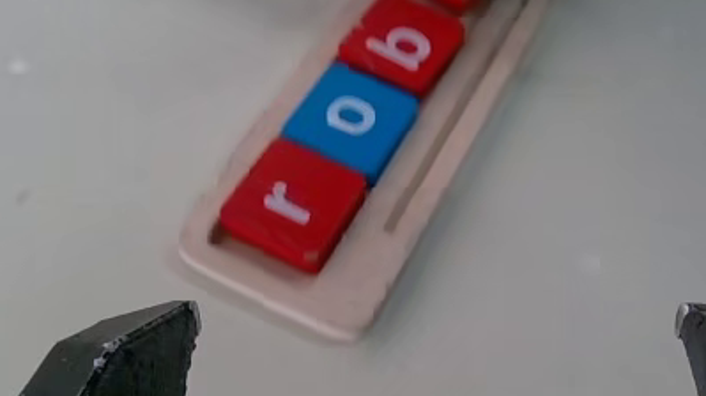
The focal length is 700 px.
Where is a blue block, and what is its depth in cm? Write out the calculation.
Location: (354, 117)
Opposite edges: (308, 95), (398, 144)
Span in pixels = √((398 − 308)² + (144 − 95)²) = 102 px
Real span ≈ 3.1 cm
Depth = focal length × real span / span in pixels = 700 × 3.1 / 102 = 21.3 cm
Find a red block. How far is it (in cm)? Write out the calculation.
Location: (296, 202)
Opposite edges: (244, 179), (345, 229)
Span in pixels = √((345 − 244)² + (229 − 179)²) = 113 px
Real span ≈ 3.2 cm
Depth = focal length × real span / span in pixels = 700 × 3.2 / 113 = 19.8 cm
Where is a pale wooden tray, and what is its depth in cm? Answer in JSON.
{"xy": [335, 303], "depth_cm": 18.1}
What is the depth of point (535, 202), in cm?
19.4
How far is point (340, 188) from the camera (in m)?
0.190
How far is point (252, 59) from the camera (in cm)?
21.7
